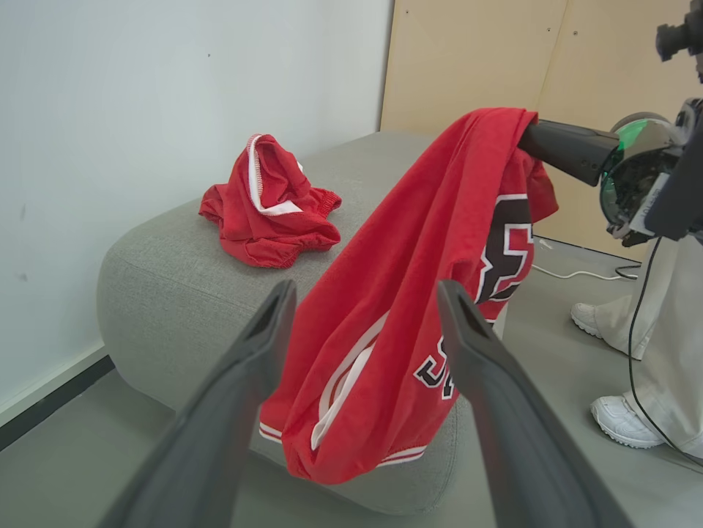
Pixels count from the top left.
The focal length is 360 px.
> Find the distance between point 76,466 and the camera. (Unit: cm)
51.5 cm.
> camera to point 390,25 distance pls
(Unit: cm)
137.3 cm.
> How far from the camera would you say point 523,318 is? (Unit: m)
0.974 m.
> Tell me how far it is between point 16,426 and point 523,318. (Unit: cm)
111.6 cm.
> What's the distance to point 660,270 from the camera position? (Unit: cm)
70.9 cm.
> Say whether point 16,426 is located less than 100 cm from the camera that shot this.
Yes.
